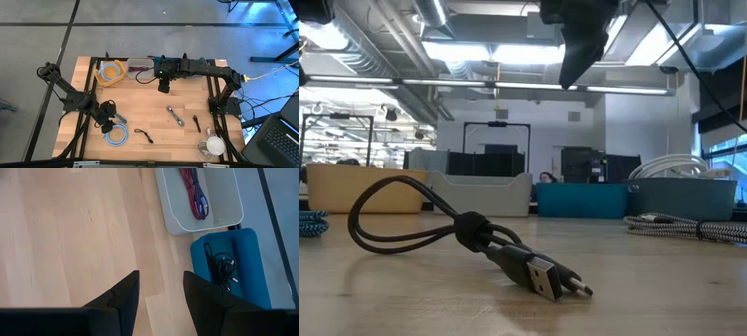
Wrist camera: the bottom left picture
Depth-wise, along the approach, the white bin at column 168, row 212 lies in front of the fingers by 20.9 centimetres.
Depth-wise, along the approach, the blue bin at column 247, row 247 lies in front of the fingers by 21.8 centimetres.
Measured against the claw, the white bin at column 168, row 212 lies right.
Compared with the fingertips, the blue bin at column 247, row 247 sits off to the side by 20.7 centimetres right.
